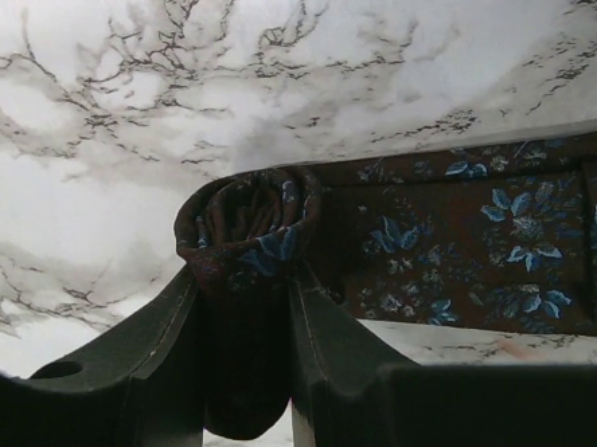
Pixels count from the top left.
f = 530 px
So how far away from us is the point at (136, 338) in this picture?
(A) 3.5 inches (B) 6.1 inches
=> A
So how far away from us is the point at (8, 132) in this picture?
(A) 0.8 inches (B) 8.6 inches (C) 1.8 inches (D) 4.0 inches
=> B
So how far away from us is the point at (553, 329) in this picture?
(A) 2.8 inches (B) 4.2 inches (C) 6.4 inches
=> C
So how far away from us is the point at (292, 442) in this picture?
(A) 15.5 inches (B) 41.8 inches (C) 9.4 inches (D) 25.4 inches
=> C
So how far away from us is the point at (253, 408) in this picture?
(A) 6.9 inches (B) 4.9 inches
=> B
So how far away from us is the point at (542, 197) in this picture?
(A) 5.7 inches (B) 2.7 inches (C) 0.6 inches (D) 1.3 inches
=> A
